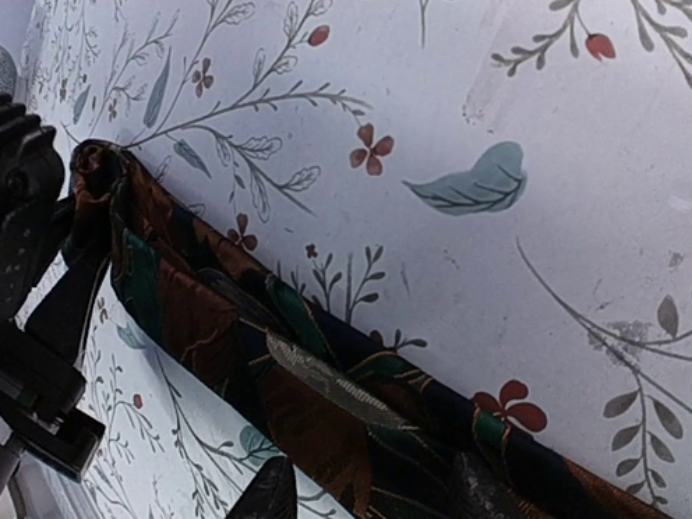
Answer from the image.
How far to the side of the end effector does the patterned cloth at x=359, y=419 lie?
0.1 inches left
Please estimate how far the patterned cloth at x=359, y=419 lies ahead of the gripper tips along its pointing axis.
0.6 inches
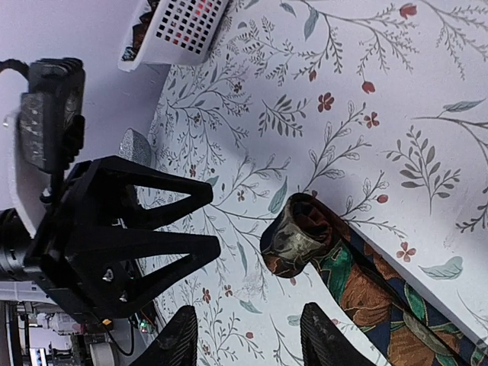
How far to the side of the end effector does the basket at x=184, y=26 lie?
3.2 inches left
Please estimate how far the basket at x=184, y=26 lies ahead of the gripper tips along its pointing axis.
11.8 inches
